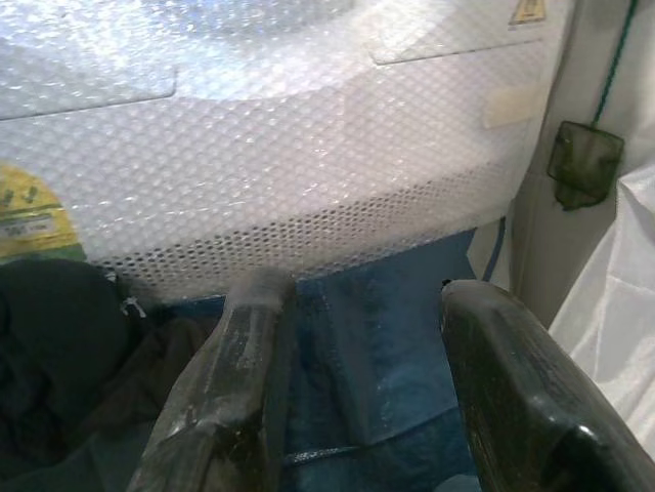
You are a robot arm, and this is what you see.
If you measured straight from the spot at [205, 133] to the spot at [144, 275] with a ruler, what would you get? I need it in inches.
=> approx 5.1 inches
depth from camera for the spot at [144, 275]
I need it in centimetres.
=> Approximately 33.7 centimetres.
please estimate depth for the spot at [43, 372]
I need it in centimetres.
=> It's 25.9 centimetres away.
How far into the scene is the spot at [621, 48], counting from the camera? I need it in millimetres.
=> Depth: 465 millimetres.
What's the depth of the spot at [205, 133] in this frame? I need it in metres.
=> 0.290 metres from the camera.
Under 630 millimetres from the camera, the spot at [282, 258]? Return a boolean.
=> true
